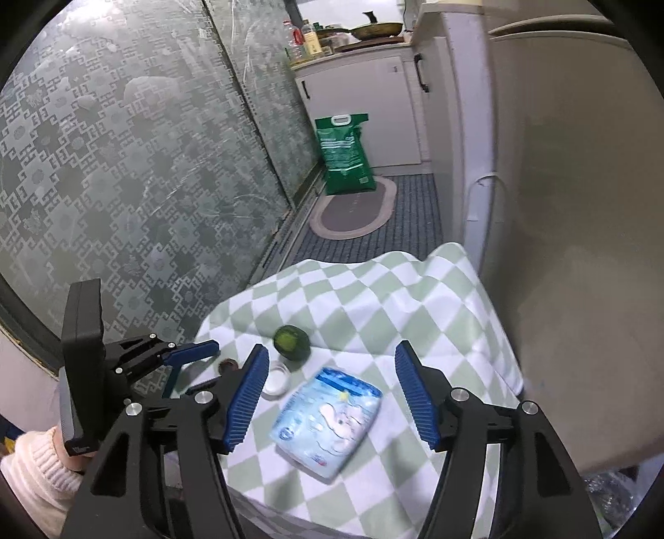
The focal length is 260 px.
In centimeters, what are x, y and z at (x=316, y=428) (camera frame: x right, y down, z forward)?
(-1.0, 10.4, 15.7)

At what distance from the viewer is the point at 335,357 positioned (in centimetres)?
20.9

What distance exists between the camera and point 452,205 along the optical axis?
0.459 m

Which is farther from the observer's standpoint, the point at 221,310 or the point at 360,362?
the point at 221,310

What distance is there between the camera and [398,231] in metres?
0.981

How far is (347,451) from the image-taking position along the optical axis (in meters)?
0.141

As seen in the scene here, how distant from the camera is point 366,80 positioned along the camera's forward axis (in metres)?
0.923

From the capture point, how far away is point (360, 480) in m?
0.132

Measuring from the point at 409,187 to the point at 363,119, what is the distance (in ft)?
1.372

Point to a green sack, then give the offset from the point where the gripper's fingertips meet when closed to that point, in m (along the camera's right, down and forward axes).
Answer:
(345,156), offset (0.072, -0.652, 1.032)

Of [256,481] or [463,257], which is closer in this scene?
[256,481]

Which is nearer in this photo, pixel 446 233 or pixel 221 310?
pixel 221 310

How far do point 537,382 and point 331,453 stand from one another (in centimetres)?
21.2

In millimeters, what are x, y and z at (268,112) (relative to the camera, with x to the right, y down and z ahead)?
(-268, -720, 898)

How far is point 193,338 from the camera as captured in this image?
1.924 ft

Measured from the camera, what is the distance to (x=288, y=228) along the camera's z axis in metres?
1.026

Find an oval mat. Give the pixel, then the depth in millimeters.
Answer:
(353,212), 1154 millimeters

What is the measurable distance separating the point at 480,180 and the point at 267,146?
785 millimetres

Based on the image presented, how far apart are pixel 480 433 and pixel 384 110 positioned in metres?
1.322
